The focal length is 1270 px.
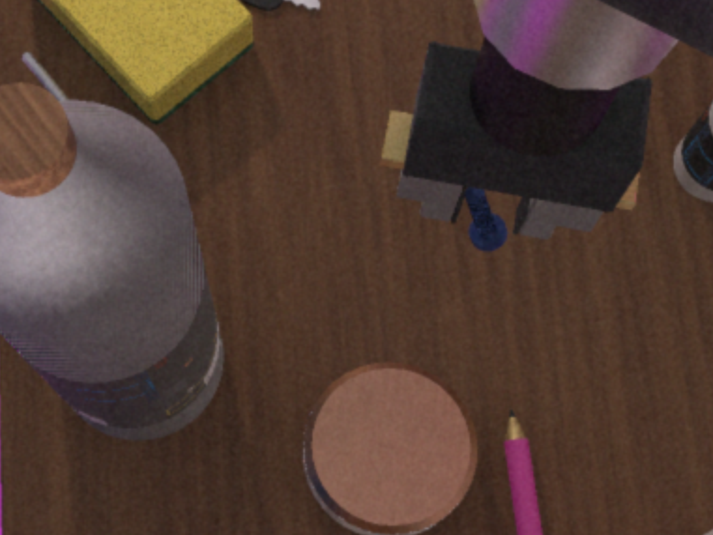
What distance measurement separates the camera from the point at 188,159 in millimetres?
694

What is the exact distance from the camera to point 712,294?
68.7 centimetres

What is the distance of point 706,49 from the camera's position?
0.306 meters

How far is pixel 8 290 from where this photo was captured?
16.25 inches

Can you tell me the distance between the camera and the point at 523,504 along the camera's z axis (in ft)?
2.098

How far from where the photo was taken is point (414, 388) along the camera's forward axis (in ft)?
2.065

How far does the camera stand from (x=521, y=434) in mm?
651

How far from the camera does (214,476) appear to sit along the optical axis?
0.647 metres
